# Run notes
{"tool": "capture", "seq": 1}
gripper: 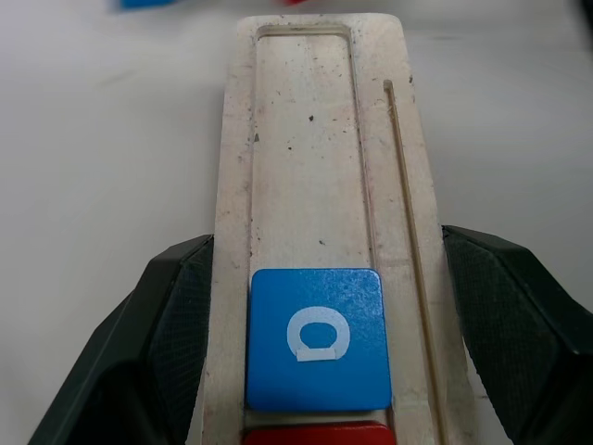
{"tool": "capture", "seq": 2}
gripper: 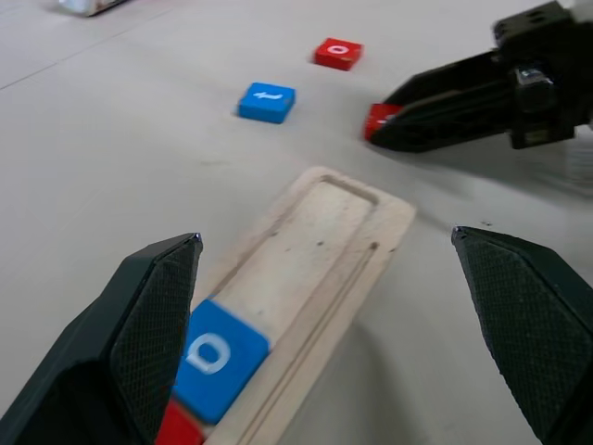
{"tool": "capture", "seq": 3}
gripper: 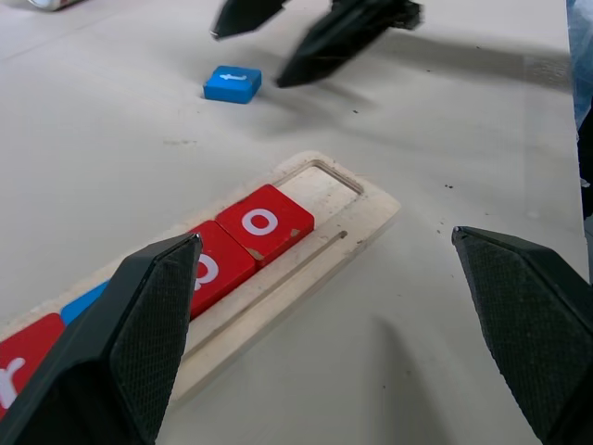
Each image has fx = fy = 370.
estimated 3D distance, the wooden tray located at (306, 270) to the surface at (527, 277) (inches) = 3
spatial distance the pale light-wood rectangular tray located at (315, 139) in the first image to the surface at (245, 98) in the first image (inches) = 1
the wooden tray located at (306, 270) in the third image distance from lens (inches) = 6
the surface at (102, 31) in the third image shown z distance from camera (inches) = 12
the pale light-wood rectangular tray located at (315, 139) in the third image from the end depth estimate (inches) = 5
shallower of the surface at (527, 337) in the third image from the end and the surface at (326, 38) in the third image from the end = surface at (527, 337) in the third image from the end
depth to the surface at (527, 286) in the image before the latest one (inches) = 3
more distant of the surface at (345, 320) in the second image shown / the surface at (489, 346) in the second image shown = surface at (345, 320) in the second image shown
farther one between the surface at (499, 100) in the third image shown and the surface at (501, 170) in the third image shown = surface at (499, 100) in the third image shown
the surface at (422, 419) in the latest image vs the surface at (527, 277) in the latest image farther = surface at (422, 419) in the latest image
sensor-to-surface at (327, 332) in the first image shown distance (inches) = 3
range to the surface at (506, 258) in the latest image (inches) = 3
